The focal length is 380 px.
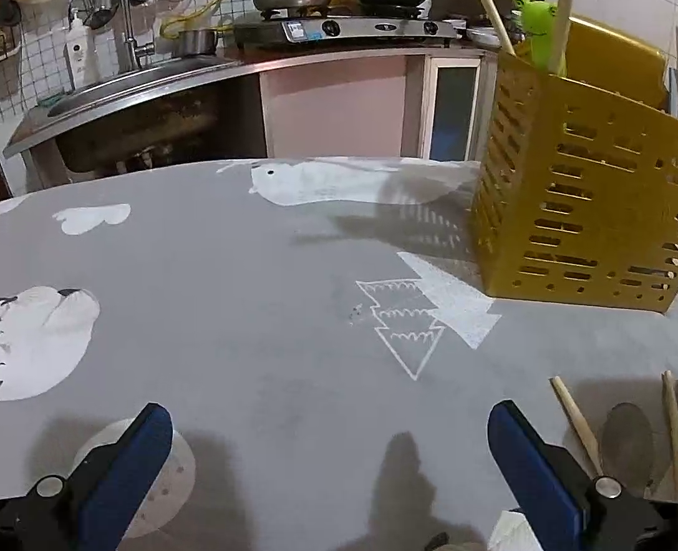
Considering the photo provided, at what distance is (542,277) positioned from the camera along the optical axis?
199 millimetres

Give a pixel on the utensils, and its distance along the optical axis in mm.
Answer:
[627,438], 135 mm

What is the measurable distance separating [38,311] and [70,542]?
0.203 metres

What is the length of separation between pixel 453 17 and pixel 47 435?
2.181m

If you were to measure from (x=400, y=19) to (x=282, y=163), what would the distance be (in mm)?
1101

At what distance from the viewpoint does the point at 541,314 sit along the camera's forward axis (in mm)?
199

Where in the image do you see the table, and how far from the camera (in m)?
(203, 301), 0.202 m

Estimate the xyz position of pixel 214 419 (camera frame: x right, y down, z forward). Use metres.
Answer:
(-0.053, 0.061, 0.150)

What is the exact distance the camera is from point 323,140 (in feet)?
3.655

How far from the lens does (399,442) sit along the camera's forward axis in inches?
5.70

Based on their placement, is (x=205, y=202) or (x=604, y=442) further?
(x=205, y=202)

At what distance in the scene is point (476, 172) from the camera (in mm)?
306

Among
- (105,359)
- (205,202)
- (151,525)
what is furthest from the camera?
(205,202)

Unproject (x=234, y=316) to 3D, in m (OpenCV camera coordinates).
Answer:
(-0.054, 0.021, 0.194)

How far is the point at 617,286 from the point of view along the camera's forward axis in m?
0.194

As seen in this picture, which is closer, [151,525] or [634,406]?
[151,525]

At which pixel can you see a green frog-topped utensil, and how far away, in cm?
(539,33), 12.1 cm

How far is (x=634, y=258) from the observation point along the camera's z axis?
0.180m

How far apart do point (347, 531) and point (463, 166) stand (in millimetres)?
296

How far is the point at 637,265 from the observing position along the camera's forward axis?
0.182 meters
